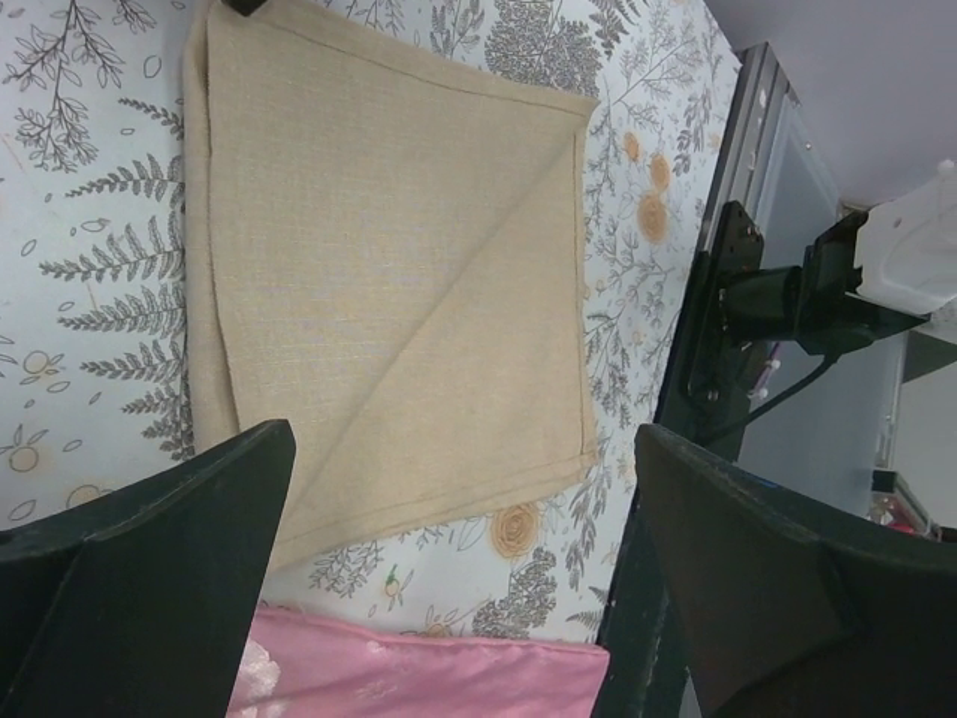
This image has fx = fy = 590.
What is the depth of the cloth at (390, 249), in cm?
30.3
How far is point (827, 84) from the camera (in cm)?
61.3
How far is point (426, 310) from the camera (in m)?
0.31
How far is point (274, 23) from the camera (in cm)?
26.4
